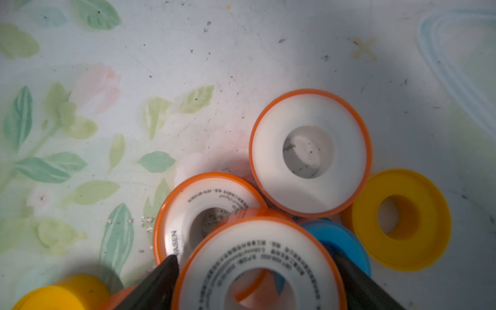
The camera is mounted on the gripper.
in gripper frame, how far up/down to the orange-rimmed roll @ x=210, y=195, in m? Shift 0.025 metres up.
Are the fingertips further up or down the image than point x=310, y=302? The fingertips are further up in the image.
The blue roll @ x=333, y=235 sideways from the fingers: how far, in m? It comes to 0.047 metres right.
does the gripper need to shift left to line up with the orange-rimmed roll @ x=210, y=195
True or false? True
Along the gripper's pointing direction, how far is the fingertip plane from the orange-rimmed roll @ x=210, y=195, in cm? 2.1 centimetres in the pointing direction.
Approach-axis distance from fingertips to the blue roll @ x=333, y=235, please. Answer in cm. 1.0 centimetres forward.
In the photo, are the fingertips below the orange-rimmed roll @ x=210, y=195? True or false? True.
